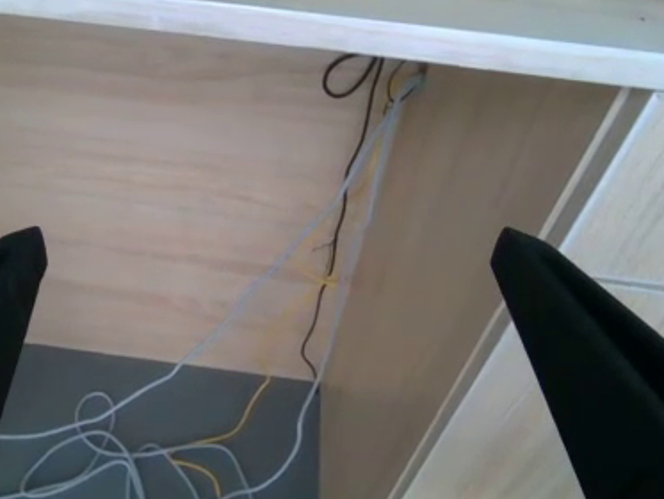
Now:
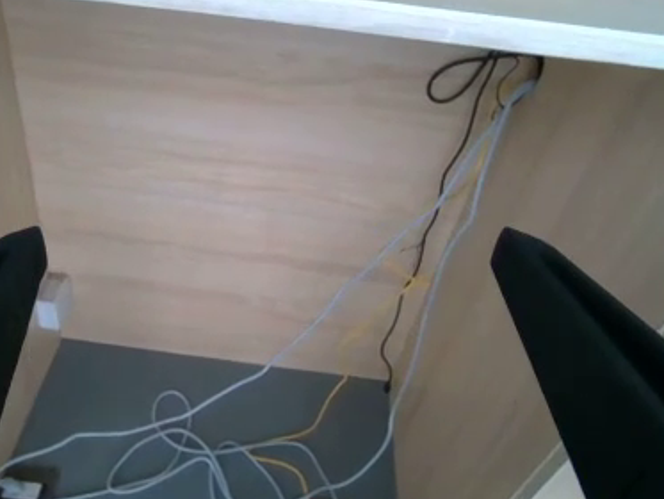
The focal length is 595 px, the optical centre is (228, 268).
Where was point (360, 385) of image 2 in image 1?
[283, 386]
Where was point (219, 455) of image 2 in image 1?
[138, 458]
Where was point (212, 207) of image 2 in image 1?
[122, 206]
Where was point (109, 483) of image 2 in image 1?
[22, 487]
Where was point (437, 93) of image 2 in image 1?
[333, 87]
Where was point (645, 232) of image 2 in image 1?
[479, 228]
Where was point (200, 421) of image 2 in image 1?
[121, 423]
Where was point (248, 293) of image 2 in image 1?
[169, 293]
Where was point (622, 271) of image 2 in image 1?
[463, 269]
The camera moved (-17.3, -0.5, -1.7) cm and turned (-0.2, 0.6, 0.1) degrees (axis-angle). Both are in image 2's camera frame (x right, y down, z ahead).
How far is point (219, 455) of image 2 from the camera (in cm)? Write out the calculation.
In image 1: (138, 458)
Lens distortion: small
Without the rotation = (138, 458) rotated by (0.2, -0.6, -0.1) degrees = (132, 456)
Parallax in x = 132 - 219 = -87 px
Pixels from centre = 132 - 228 = -96 px
Depth = (focal length * move right - pixels from centre * move ahead) / parallax = (595 * (-17.3) - (-96) * (-1.7)) / (-87) = (-10293.5 - 163.2) / (-87) = -10456.7 / (-87) = 120.2 cm
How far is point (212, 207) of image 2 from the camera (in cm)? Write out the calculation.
In image 1: (122, 206)
Lens distortion: small
Without the rotation = (122, 206) rotated by (0.2, -0.6, -0.1) degrees = (115, 204)
Parallax in x = 115 - 212 = -97 px
Pixels from centre = 115 - 228 = -113 px
Depth = (focal length * move right - pixels from centre * move ahead) / parallax = (595 * (-17.3) - (-113) * (-1.7)) / (-97) = (-10293.5 - 192.1) / (-97) = -10485.6 / (-97) = 108.1 cm
